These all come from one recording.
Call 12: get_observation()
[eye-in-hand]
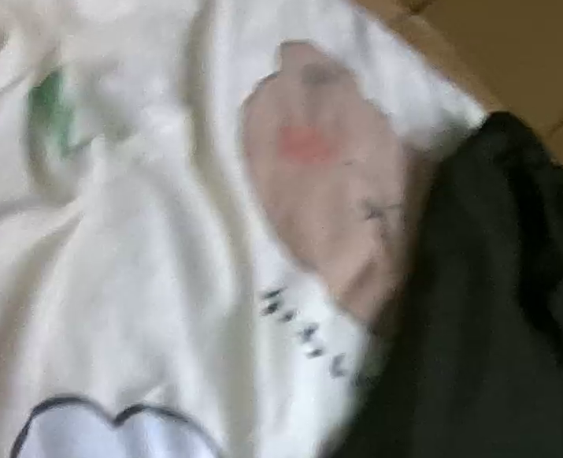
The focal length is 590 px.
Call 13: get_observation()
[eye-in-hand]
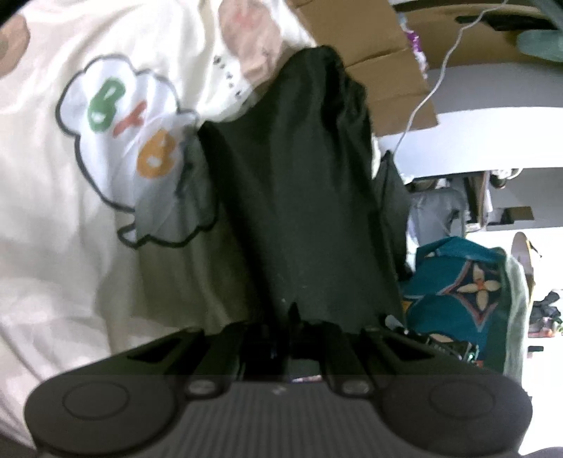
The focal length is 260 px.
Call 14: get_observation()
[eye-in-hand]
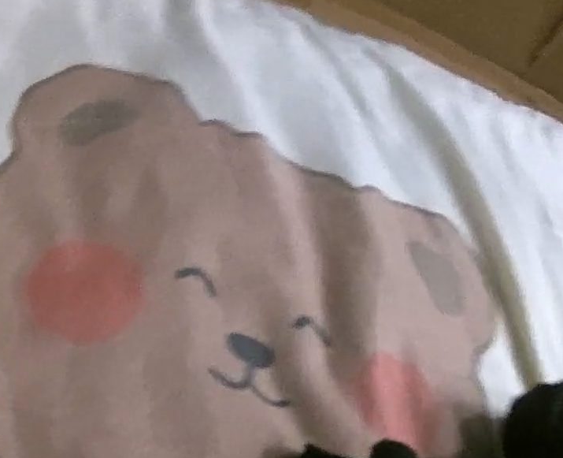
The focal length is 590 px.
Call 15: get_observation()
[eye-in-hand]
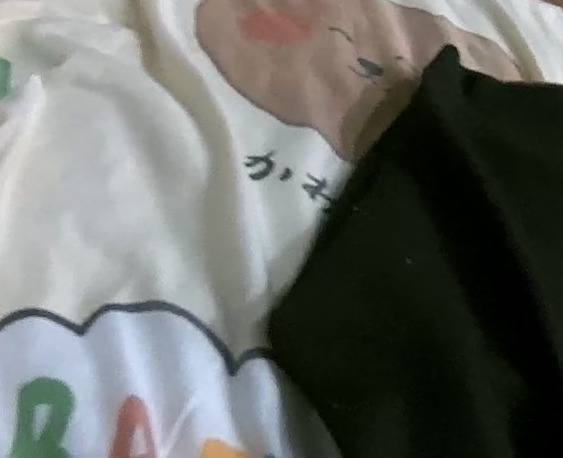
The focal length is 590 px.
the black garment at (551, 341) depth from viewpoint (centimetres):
18.8
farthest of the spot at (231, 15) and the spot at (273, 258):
spot at (231, 15)
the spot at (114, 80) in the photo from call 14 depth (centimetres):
24.0
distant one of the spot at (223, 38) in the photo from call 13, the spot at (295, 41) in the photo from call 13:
spot at (295, 41) in the photo from call 13
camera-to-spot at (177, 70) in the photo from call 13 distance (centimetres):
18.6
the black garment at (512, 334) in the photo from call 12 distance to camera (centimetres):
34.5
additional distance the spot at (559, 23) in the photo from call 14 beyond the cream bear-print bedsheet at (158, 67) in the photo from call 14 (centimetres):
14.5
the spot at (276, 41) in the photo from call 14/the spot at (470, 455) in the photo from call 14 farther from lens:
spot at (276, 41) in the photo from call 14
